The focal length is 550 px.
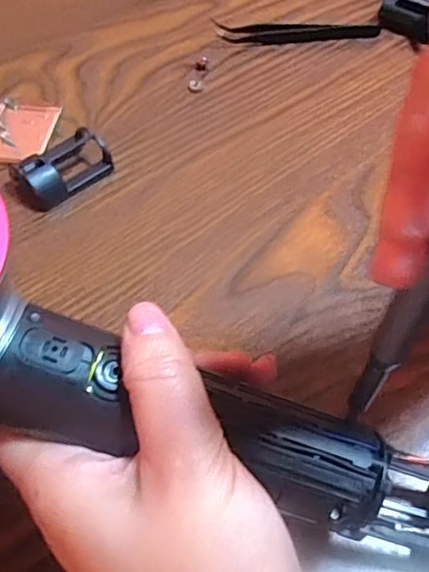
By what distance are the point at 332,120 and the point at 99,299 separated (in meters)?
0.18

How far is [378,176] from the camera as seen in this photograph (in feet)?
0.97

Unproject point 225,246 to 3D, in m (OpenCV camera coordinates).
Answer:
(0.006, -0.019, 0.267)

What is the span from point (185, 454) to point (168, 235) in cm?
14.7

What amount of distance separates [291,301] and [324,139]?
11.5cm

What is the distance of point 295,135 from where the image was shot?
31.7 cm

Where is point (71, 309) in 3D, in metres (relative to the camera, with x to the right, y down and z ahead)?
(-0.062, 0.010, 0.246)

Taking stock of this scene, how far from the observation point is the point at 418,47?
1.217 ft

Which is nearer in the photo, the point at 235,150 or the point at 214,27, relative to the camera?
the point at 235,150

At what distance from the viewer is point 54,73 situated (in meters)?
0.34

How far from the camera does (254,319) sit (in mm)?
244

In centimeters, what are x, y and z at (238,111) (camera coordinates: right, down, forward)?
(1.5, -10.4, 32.9)

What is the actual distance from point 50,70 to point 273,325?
221mm

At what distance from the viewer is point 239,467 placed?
0.15 m

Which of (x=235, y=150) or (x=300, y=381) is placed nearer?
(x=300, y=381)

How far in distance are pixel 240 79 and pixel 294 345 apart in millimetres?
191

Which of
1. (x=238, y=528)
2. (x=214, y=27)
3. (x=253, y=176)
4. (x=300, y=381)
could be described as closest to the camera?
(x=238, y=528)

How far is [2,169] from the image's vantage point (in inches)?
11.57

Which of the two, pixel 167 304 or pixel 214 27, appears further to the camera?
pixel 214 27

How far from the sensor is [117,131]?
0.31m

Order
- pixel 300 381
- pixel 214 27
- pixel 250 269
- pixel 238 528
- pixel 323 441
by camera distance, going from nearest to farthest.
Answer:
pixel 238 528 < pixel 323 441 < pixel 300 381 < pixel 250 269 < pixel 214 27

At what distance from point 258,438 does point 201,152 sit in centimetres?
19.1

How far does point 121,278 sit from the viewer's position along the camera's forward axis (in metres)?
0.26
